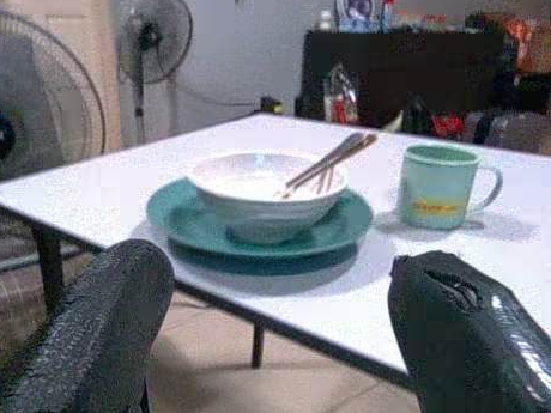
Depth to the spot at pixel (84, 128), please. approx. 0.927 m
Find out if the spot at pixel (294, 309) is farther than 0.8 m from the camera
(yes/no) no
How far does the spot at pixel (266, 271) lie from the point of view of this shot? approx. 0.428 m
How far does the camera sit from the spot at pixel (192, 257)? approx. 0.440 m
